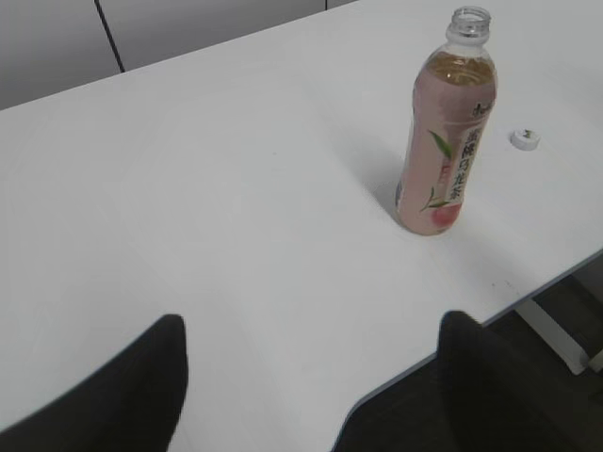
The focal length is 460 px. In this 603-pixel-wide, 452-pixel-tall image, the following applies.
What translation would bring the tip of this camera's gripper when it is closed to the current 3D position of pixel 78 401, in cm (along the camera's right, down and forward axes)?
(-4.1, -0.3, -4.0)

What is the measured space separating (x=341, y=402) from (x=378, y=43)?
1.789 ft

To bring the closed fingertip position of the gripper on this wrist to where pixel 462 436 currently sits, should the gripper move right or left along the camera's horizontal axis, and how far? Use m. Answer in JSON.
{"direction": "right", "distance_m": 0.033}

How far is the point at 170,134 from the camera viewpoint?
1.933ft

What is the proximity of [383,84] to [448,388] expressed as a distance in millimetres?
580

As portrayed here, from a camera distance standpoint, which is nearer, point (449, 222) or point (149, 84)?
point (449, 222)

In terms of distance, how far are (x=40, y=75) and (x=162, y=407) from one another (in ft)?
2.440

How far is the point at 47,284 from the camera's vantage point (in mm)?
446

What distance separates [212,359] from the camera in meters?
0.389

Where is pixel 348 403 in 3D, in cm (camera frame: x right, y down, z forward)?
(3.6, 14.9, 36.0)

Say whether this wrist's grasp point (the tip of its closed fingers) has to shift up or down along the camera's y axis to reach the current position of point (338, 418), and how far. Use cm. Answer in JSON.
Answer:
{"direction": "down", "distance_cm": 12.2}

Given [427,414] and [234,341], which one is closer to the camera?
[234,341]

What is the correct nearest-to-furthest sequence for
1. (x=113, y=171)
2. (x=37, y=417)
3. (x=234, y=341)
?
(x=37, y=417) < (x=234, y=341) < (x=113, y=171)

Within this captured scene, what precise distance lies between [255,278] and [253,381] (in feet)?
0.323

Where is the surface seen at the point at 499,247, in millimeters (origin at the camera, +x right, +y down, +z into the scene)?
(192, 35, 451)

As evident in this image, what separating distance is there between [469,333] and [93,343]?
14.96 inches

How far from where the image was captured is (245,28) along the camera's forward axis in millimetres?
808

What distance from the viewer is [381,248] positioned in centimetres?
45.6

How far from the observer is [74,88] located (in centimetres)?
67.2

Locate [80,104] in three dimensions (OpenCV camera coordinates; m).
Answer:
(-0.304, -0.145, 0.642)

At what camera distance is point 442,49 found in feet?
1.152

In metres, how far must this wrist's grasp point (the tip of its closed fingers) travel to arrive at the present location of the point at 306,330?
0.290

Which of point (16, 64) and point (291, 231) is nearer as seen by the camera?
point (291, 231)

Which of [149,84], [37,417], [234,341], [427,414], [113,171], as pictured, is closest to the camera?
[37,417]

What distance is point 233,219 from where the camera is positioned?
0.489 meters

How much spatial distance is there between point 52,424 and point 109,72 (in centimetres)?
76.9

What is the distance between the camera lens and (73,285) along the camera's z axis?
444mm
